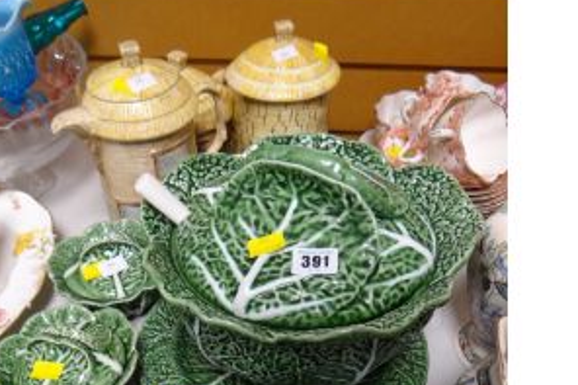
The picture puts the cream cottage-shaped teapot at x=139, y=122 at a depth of 87.5 cm.
